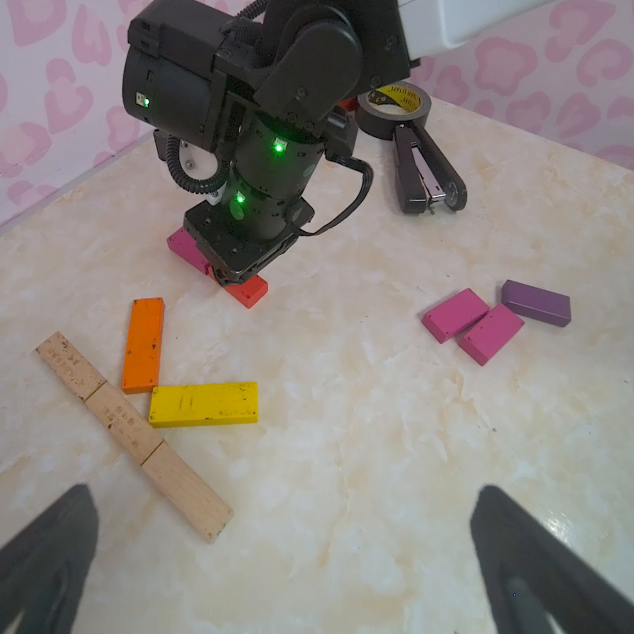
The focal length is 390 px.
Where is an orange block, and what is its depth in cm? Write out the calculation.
Pixel: (144, 345)
Edges: (139, 393), (146, 300)
Apparent size = √((146 − 139)² + (393 − 300)²) = 93 px
True size ≈ 8.7 cm
Distance from the camera = focal length × true size / apparent size = 390 × 8.7 / 93 = 36.5 cm
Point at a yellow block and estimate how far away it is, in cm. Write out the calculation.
Pixel: (201, 403)
Edges: (150, 408), (257, 402)
Apparent size = √((257 − 150)² + (408 − 402)²) = 107 px
True size ≈ 9.0 cm
Distance from the camera = focal length × true size / apparent size = 390 × 9.0 / 107 = 32.8 cm
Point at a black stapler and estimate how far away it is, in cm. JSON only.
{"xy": [427, 173], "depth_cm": 48.5}
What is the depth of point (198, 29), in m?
0.200
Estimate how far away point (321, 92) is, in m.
0.172
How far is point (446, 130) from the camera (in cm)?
58.1
